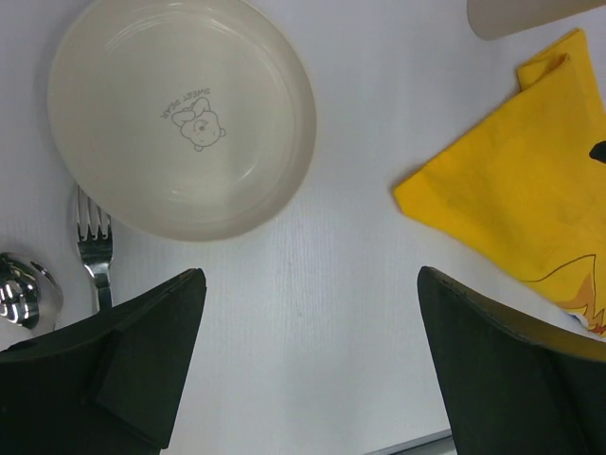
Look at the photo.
how far away is the surface at (x=320, y=180) from the camera in this shot Looks like 0.352 metres.
how far away is the surface at (x=94, y=247) from the camera in this shot Looks like 0.272 metres.
how far away is the surface at (x=111, y=373) from the camera in this shot Looks like 0.081 metres.
